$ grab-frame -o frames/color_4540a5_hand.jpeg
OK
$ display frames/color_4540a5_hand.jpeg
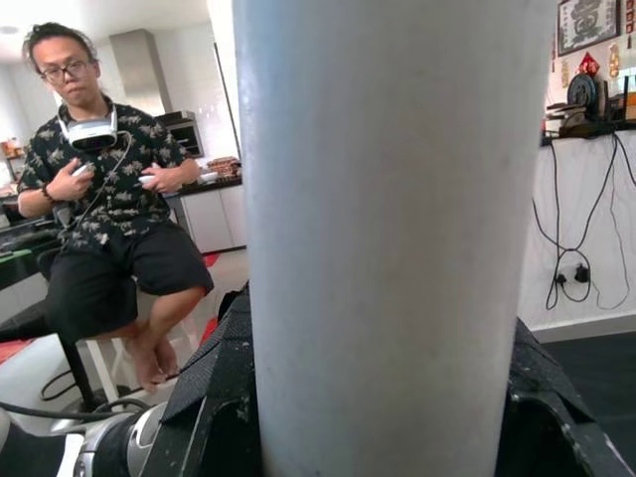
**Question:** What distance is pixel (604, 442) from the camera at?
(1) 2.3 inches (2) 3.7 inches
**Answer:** (1)

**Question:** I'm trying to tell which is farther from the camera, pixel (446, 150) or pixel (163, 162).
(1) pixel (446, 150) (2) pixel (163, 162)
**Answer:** (2)

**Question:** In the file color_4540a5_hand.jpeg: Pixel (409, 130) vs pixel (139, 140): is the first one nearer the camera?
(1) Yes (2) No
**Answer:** (1)

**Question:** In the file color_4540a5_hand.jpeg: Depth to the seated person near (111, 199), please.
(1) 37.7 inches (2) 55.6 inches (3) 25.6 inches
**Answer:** (2)

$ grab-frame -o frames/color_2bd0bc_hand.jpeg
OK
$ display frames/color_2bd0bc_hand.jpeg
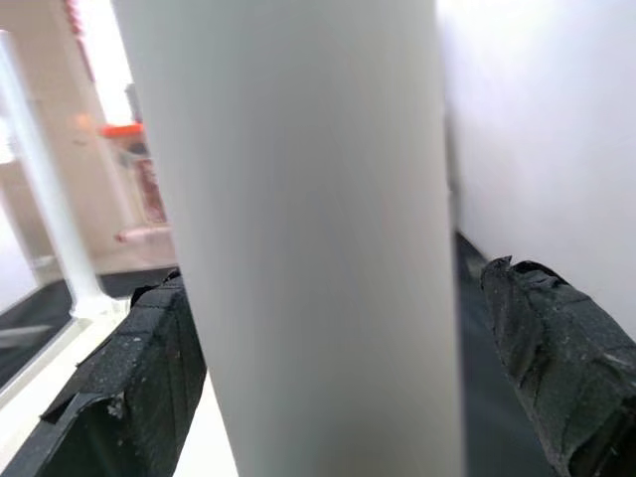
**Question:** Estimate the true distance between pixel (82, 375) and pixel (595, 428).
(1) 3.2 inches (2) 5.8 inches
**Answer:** (1)

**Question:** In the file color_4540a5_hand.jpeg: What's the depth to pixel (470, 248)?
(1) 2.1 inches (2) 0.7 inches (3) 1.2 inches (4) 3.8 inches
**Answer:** (1)

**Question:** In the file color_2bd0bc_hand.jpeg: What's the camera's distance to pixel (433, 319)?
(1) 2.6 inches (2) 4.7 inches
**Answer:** (1)

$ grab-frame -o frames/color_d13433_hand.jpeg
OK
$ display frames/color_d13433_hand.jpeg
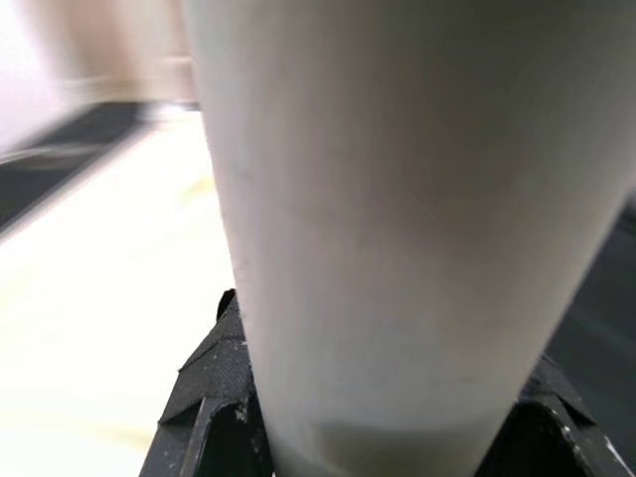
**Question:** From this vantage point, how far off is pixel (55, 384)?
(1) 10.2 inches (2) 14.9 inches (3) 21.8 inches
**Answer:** (1)

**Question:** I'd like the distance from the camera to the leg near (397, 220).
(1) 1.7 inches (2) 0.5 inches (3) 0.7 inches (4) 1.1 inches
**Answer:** (1)

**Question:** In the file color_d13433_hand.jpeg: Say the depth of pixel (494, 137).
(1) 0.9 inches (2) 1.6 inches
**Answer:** (2)

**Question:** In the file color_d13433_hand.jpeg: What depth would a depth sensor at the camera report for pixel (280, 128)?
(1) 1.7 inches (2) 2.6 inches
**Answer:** (1)

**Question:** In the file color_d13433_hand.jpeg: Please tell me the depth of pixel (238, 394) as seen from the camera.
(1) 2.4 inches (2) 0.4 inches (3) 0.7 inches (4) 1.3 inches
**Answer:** (1)

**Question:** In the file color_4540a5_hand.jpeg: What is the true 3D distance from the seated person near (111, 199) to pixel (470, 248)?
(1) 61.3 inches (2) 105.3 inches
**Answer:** (1)

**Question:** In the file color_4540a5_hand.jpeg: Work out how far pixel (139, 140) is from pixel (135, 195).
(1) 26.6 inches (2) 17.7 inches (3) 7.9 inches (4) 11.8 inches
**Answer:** (3)

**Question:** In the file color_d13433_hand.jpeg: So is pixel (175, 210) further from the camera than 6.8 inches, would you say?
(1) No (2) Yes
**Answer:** (2)

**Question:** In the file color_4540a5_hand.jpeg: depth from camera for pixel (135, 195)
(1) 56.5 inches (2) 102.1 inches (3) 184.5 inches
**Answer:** (1)

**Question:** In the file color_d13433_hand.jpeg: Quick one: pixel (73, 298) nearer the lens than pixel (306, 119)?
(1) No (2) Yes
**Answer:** (1)

